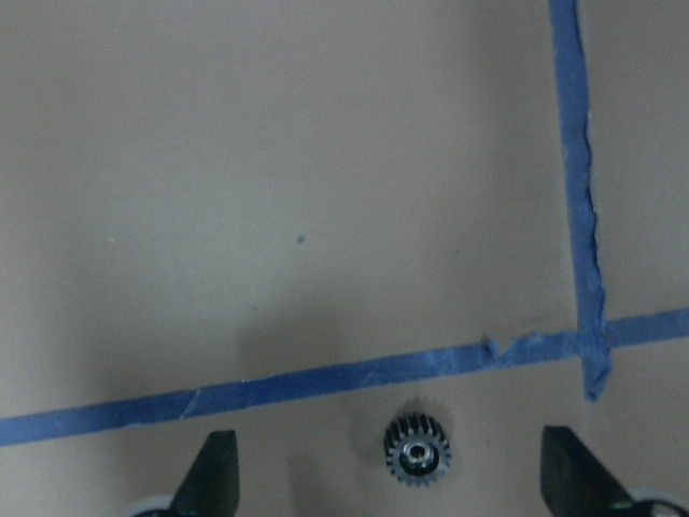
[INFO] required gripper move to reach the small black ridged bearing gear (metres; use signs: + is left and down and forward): -0.011, 0.005, 0.005
